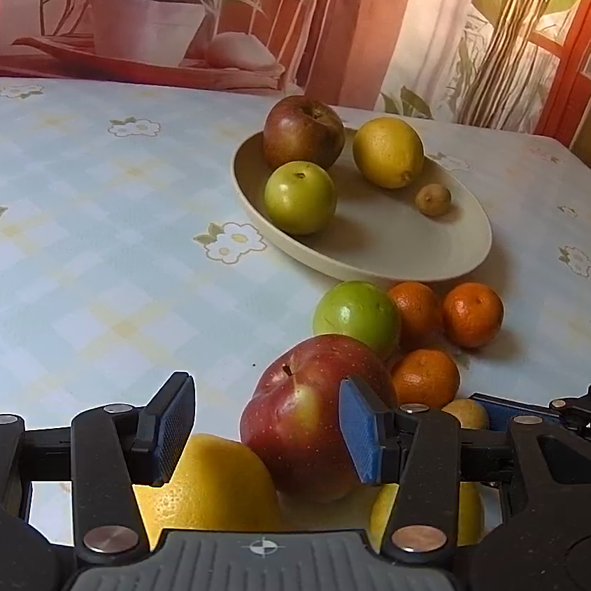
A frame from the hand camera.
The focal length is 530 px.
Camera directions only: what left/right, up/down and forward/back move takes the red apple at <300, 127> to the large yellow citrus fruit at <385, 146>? 67mm to the right / 6mm down / 29mm forward.
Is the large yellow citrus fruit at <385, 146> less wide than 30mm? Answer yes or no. No.
